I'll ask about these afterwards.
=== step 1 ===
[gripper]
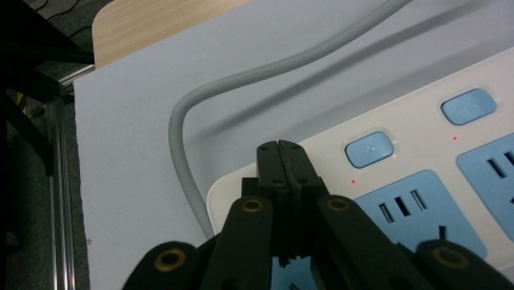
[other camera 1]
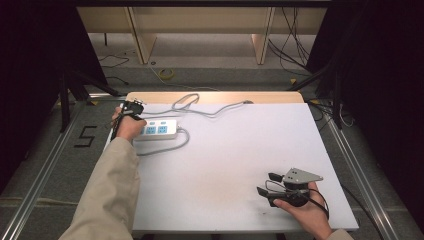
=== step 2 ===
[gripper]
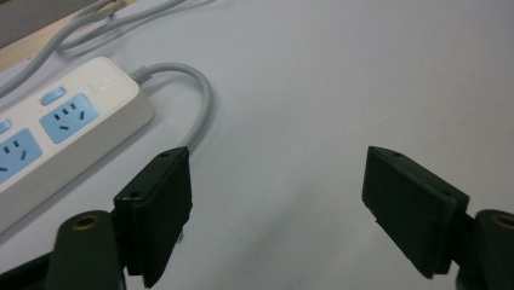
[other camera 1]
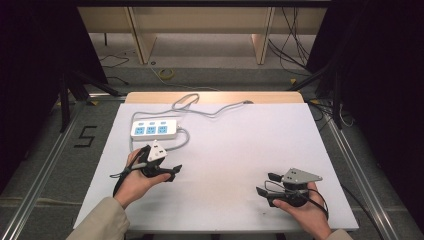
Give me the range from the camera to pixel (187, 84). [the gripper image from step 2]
0.230 meters.
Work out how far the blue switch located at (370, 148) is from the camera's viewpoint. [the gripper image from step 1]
The blue switch located at (370, 148) sits about 0.108 meters away.
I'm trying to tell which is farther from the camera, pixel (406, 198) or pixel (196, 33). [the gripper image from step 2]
Probably pixel (196, 33).
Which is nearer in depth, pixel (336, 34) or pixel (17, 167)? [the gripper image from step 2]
Closer: pixel (17, 167)
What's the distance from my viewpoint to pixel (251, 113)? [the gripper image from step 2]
0.205 meters, roughly.
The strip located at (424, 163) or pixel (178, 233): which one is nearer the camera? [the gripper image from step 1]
That would be the strip located at (424, 163).
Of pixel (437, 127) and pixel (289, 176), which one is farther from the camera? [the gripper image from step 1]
It would be pixel (437, 127).
